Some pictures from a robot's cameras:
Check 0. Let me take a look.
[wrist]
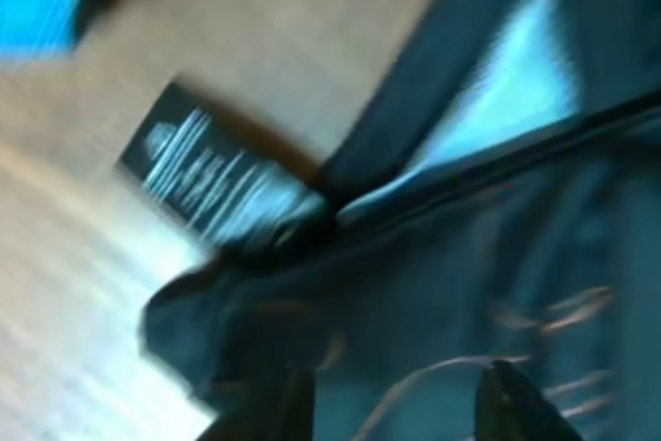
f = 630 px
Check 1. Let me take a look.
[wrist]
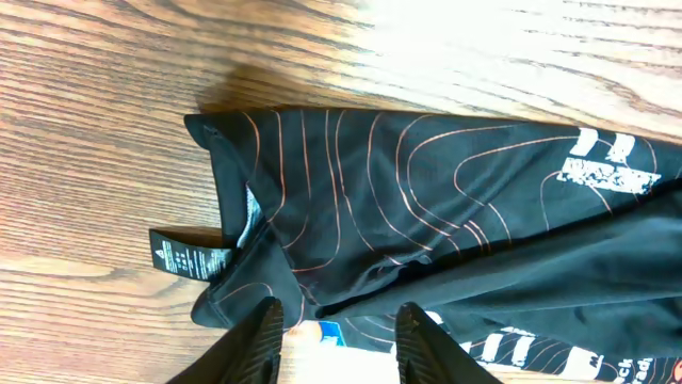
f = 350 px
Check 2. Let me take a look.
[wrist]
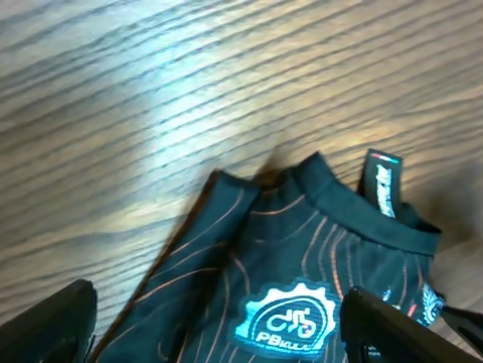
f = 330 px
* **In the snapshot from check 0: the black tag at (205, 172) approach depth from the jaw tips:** 66 mm
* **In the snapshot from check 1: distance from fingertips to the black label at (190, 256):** 131 mm
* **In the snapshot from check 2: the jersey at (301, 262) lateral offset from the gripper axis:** 42 mm to the right
